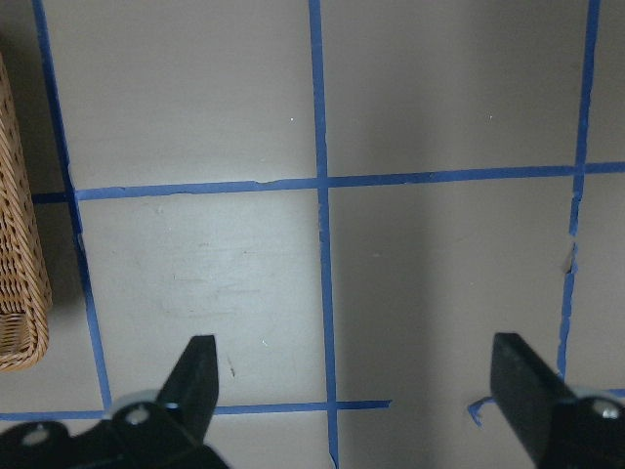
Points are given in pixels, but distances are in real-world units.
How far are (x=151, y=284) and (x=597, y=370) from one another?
46.7 centimetres

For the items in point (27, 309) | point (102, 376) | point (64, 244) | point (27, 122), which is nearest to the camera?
point (27, 309)

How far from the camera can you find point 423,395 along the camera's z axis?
0.484 m

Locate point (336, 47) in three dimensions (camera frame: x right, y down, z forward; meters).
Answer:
(0.014, -0.163, 0.402)

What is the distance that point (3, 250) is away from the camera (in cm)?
43.4

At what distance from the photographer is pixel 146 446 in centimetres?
8.7

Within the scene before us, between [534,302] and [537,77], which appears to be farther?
[534,302]

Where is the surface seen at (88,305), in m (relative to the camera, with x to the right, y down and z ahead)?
(-0.236, 0.073, 0.463)

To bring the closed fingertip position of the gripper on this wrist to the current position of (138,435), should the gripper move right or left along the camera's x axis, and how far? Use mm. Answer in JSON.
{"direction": "left", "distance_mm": 48}

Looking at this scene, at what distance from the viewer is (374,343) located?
18.53 inches

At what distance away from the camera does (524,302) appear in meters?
0.458

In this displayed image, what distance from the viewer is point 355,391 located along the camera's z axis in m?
0.484

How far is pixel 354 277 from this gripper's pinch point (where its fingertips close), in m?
0.295

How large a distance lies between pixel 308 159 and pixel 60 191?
23.9 cm

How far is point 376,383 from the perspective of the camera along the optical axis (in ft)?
1.580

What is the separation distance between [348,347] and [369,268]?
0.289ft

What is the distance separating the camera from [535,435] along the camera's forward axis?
4.47 inches

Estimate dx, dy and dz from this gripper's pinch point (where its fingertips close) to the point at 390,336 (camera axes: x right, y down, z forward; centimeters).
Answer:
(6.0, 6.8, 30.9)

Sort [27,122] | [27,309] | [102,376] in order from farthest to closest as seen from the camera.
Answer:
[102,376]
[27,122]
[27,309]

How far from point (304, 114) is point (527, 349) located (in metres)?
0.328

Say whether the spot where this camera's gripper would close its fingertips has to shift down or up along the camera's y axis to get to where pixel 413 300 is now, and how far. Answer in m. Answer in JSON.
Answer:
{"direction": "down", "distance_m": 0.029}

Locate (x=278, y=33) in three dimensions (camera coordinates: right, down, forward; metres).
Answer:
(-0.037, -0.174, 0.400)

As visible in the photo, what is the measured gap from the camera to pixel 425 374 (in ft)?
1.570

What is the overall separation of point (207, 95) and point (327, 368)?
0.969 ft

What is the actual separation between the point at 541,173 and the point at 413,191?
0.120 metres

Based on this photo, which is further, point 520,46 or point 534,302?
point 534,302
